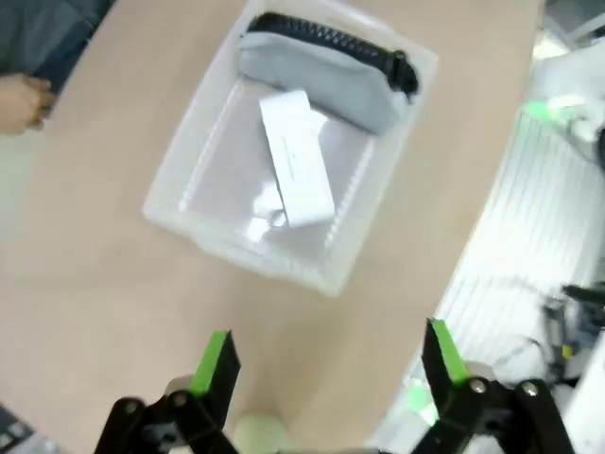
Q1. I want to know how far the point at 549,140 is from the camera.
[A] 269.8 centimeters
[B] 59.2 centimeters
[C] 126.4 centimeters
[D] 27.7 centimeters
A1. [B] 59.2 centimeters

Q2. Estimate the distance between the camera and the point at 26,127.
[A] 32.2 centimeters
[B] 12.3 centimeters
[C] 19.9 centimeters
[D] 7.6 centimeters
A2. [A] 32.2 centimeters

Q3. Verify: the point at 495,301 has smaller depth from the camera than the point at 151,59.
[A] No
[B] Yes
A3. [A] No

